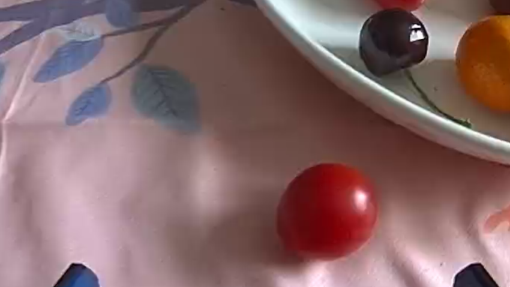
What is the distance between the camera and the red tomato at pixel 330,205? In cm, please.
13.4 centimetres

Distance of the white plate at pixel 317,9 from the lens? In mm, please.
212 millimetres

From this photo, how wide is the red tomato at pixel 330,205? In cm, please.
3.0 centimetres

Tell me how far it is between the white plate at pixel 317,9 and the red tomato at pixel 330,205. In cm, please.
11.2 centimetres

